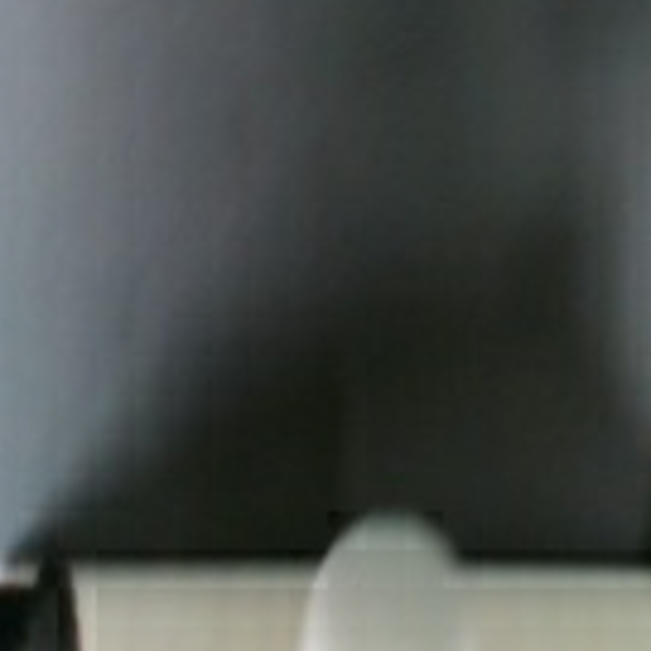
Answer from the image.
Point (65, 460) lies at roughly 4.9 in from the camera.
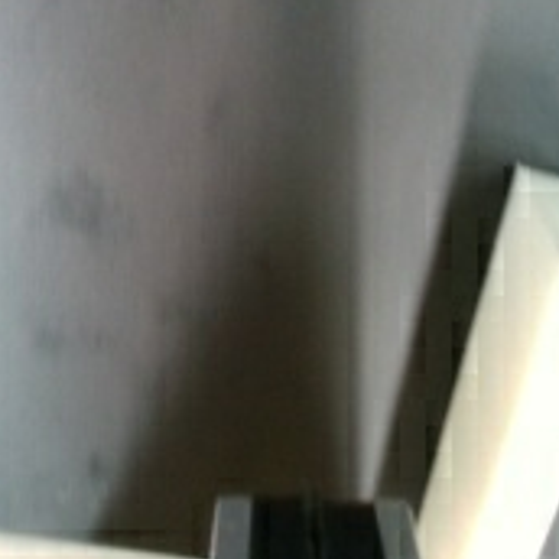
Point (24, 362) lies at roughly 6.5 in from the camera.
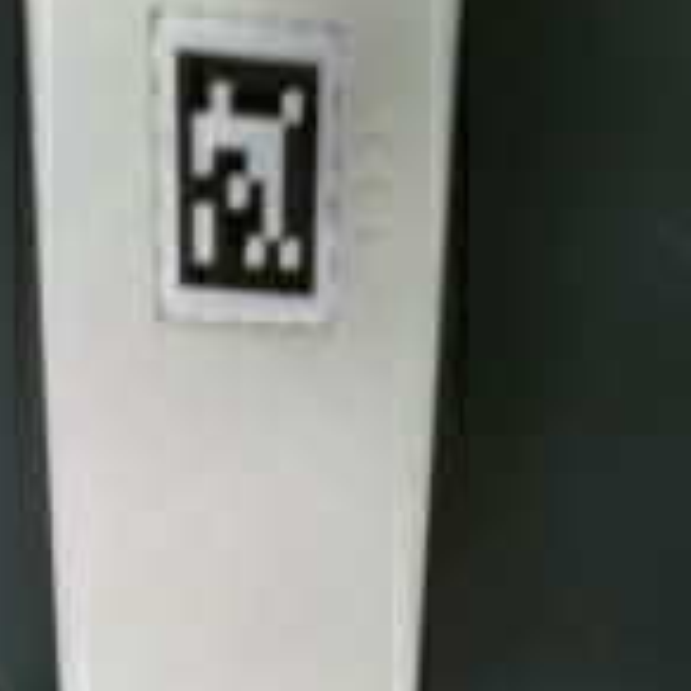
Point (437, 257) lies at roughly 4.5 in from the camera.
